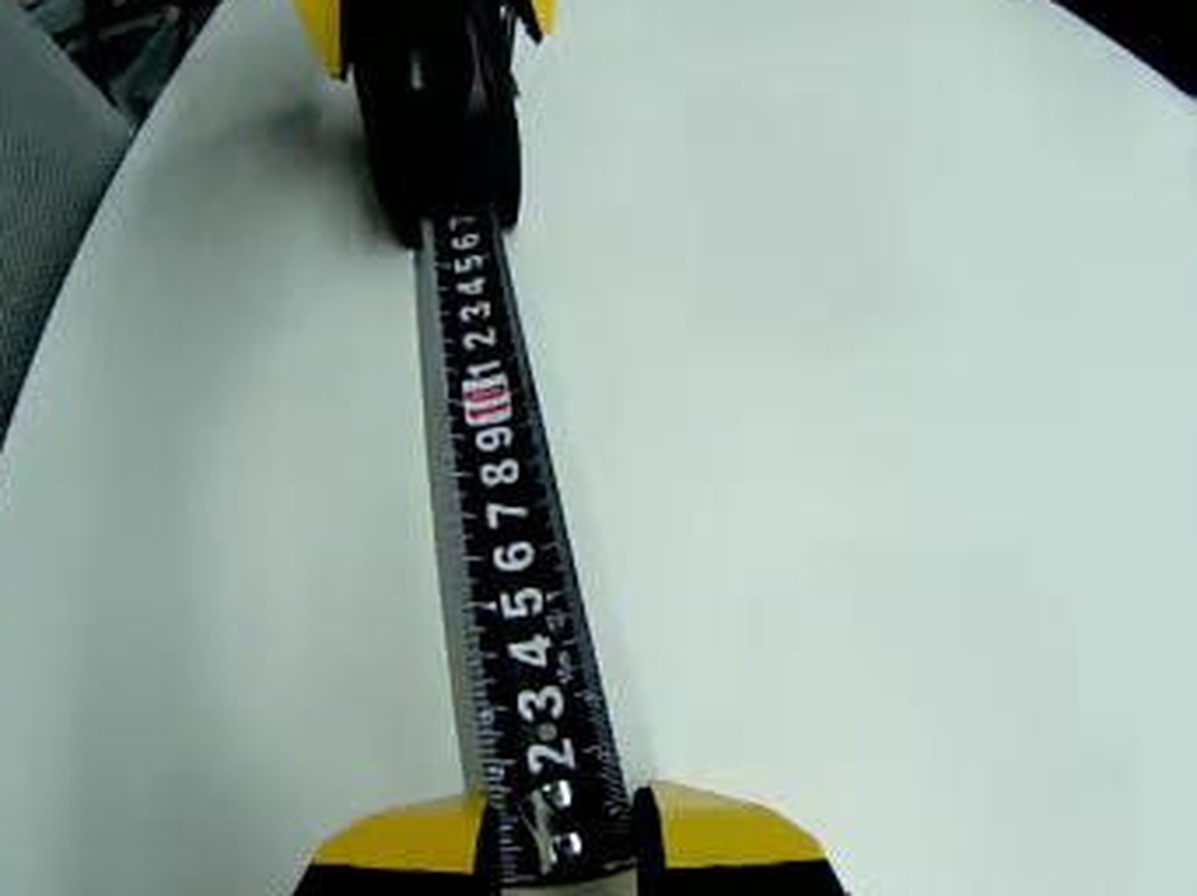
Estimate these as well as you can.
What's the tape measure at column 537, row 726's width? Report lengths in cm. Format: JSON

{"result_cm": 2.6}

